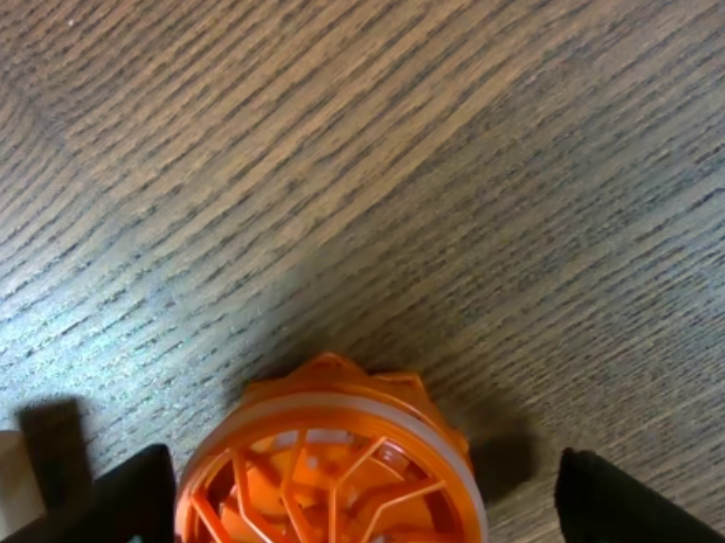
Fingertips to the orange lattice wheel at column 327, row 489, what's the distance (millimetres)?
14 mm.
